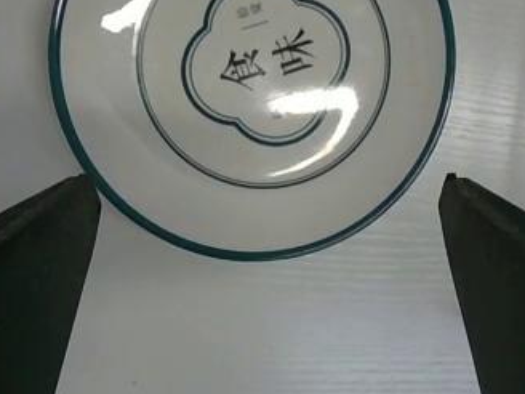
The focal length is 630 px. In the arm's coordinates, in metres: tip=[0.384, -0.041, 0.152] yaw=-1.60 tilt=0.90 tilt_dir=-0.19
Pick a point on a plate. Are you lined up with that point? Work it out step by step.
Plate: at (253, 40)
Going straight down, the gripper lands at: (216, 156)
Error right in the image ≈ 0.016 m
Error up in the image ≈ 0.053 m
Image right, in the arm's axes = (cos(yaw), sin(yaw)) = (cos(-1.60), sin(-1.60)) = (-0.029, -1.000)
Image up, in the arm's axes = (-sin(yaw), cos(yaw)) = (1.000, -0.029)
Move = error right × image right + error up × image up = 0.016 × (-0.029, -1.000) + 0.053 × (1.000, -0.029) = (0.053, -0.018) m
Target = tip + move = (0.384, -0.041) + (0.053, -0.018) = (0.437, -0.059) m
Length of the move = √(0.053² + (-0.018)²) = 0.056 m
Lined up (within 0.02 m)? 0.056 ≥ 0.02, so no
